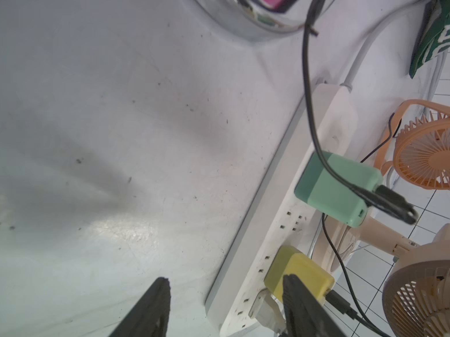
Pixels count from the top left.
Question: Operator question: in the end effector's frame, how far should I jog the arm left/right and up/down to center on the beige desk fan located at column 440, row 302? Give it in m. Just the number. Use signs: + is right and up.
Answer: [0.298, -0.171]

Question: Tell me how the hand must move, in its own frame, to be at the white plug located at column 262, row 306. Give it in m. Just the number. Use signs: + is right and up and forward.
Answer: [0.051, -0.125, 0.062]

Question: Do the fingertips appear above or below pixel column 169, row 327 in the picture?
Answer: above

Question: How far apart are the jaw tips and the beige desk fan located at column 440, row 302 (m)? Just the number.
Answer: 0.356

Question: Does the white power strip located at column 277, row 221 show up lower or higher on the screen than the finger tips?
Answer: higher

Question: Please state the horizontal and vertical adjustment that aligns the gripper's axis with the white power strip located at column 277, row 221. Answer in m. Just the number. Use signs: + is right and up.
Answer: [0.056, -0.026]

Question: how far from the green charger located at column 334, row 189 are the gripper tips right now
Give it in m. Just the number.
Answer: 0.122

